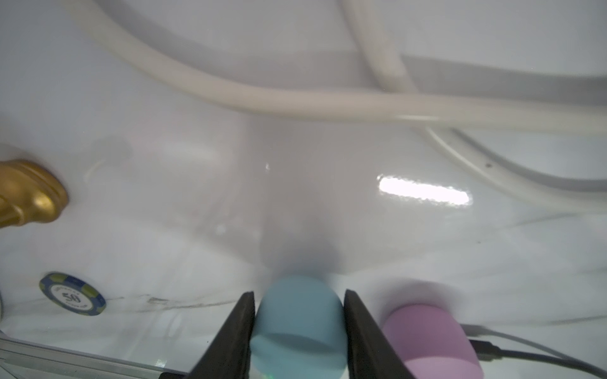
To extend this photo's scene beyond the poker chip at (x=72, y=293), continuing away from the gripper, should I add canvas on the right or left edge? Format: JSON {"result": "left"}
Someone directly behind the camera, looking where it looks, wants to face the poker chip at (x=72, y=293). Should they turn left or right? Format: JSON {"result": "left"}
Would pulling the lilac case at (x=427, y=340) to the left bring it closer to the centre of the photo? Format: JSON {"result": "yes"}
